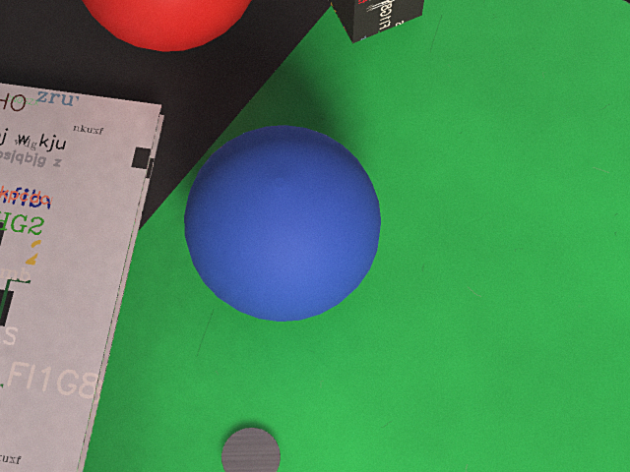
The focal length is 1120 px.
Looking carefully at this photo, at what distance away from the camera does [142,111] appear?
1.397 ft

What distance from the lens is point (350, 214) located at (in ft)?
1.175

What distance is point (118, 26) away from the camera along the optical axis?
16.15 inches

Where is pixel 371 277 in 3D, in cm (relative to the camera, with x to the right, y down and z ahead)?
(2.1, 1.5, 41.1)

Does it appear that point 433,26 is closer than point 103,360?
No

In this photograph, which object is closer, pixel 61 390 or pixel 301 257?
pixel 301 257

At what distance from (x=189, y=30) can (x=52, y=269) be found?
0.100m

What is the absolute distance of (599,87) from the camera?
0.440m

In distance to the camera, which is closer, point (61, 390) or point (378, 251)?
point (61, 390)

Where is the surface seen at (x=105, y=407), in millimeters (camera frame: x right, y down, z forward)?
(-73, 60, 393)

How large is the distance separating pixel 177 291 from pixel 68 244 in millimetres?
43

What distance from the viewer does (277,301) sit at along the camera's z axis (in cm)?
36.1

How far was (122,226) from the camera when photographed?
0.408 meters

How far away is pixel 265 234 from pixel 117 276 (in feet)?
0.252

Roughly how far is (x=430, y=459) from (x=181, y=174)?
0.141 meters

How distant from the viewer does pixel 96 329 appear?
394 mm

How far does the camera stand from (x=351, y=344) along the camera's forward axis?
40.1 centimetres
